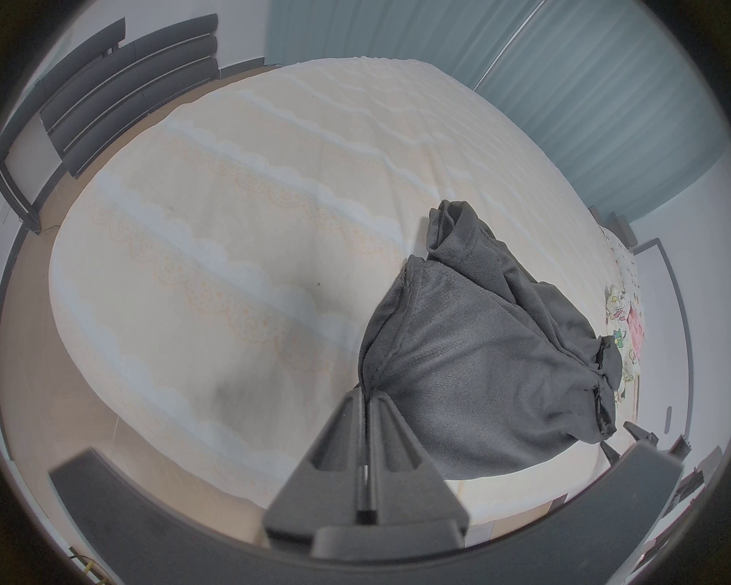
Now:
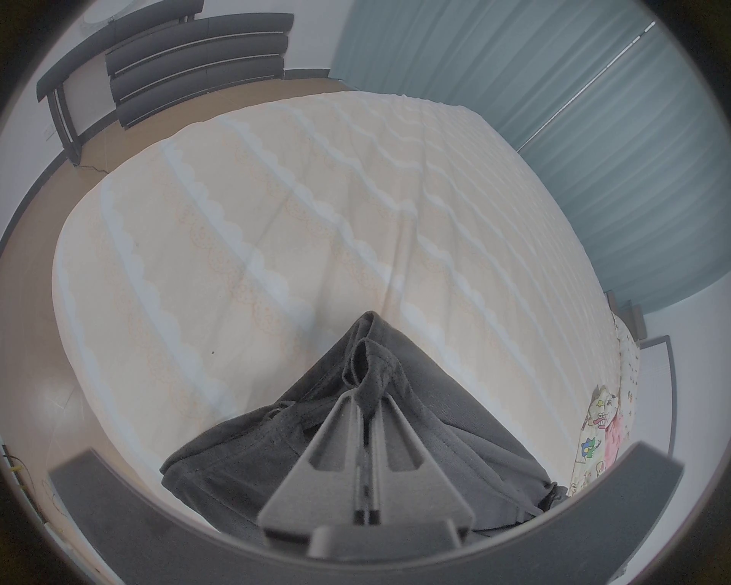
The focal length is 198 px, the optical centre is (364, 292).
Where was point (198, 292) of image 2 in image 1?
[276, 229]
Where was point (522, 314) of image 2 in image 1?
[535, 220]
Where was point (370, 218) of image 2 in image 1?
[399, 151]
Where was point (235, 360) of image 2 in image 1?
[347, 285]
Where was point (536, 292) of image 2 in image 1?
[537, 204]
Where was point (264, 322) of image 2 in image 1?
[359, 242]
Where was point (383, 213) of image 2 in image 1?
[407, 147]
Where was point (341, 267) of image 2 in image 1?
[400, 188]
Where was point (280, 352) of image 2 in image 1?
[386, 266]
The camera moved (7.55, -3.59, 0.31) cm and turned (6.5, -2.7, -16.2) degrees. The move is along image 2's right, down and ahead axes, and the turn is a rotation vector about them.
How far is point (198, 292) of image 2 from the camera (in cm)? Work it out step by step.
Match in image 1: (276, 229)
Lens distortion: too large to triangulate
Estimated depth ≈ 10.9 cm
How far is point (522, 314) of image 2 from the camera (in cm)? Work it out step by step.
Match in image 1: (535, 220)
Lens distortion: too large to triangulate
Estimated depth ≈ 22.8 cm
